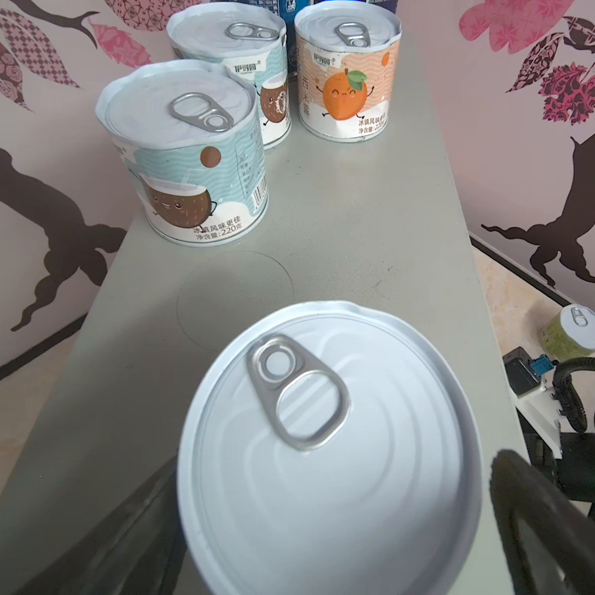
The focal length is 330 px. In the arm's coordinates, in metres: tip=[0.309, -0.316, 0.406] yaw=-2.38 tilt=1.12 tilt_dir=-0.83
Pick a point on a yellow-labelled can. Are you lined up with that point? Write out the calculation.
Yellow-labelled can: at (326, 464)
Spot straight below the gripper: (337, 475)
Gap right in the image: about -0.004 m
Gap up in the image: about -0.001 m
Image right, in the arm's axes = (cos(yaw), sin(yaw)) = (cos(-2.38), sin(-2.38)) = (-0.724, -0.690)
Image up, in the arm's axes = (-sin(yaw), cos(yaw)) = (0.690, -0.724)
Move = gap right * image right + gap up * image up = -0.004 * (-0.724, -0.690) + (-0.001) * (0.690, -0.724) = (0.002, 0.003) m
Goal = tip + move = (0.309, -0.316) + (0.002, 0.003) = (0.311, -0.313) m
Distance to move = sqrt(0.002^2 + 0.003^2) = 0.004 m
Lined up (within 0.02 m)? 0.004 < 0.02, so yes
